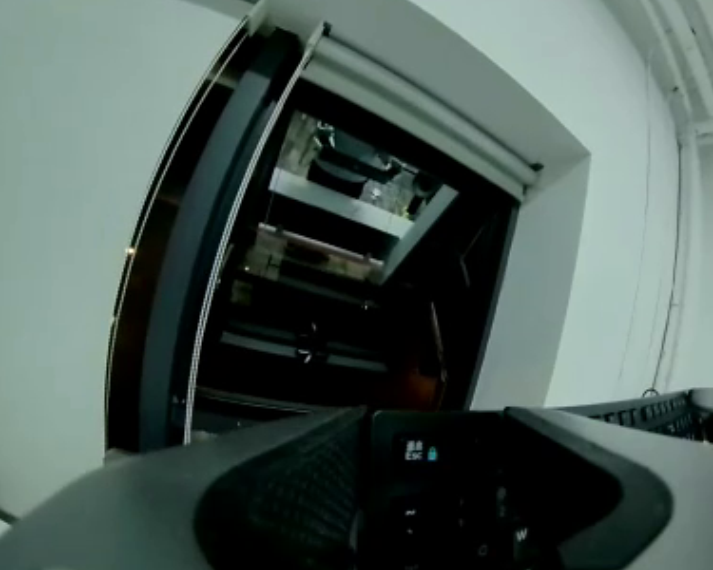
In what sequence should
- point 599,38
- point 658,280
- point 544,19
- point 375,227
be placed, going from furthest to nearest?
point 375,227 > point 658,280 > point 599,38 > point 544,19

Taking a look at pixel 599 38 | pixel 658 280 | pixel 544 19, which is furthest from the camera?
pixel 658 280

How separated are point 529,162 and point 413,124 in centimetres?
39.6

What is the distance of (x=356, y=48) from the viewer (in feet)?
1.812

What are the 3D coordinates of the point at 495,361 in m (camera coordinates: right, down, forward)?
(0.385, 0.229, 0.741)

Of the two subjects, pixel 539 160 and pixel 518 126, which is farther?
pixel 539 160

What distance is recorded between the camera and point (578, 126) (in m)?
0.548

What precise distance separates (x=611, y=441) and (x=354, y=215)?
1545 millimetres

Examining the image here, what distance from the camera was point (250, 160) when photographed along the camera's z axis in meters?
0.593

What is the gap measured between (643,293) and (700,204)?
3.600 feet

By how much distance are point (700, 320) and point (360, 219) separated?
2.075 metres

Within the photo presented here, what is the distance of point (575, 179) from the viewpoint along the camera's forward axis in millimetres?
600

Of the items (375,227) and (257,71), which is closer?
(257,71)

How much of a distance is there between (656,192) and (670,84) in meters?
0.925

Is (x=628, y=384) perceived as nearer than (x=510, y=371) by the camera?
No

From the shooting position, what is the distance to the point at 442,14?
40.7cm

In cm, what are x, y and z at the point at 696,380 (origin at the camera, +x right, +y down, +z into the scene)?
(178.5, 59.5, 81.9)

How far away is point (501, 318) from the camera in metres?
0.762

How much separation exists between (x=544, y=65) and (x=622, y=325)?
87.3 cm

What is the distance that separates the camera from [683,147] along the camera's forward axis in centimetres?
88.7

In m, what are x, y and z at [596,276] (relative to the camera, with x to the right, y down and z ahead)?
(0.643, -0.017, 0.601)

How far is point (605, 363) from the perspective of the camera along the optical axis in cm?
66.2

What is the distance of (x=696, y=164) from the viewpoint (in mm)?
901
